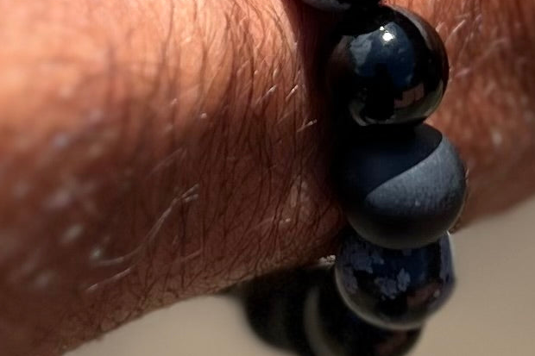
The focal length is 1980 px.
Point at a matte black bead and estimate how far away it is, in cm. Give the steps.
Location: (399, 184)
Edges: (334, 155), (461, 210)
Apparent size = √((461 - 334)² + (210 - 155)²) = 138 px
Real size ≈ 1.1 cm
Depth = focal length · real size / apparent size = 1980 · 1.1 / 138 = 15.8 cm
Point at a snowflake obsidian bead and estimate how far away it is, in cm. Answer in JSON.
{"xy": [394, 281], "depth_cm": 15.4}
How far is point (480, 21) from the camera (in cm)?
16.9
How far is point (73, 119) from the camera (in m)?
0.133
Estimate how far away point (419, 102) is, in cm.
15.0
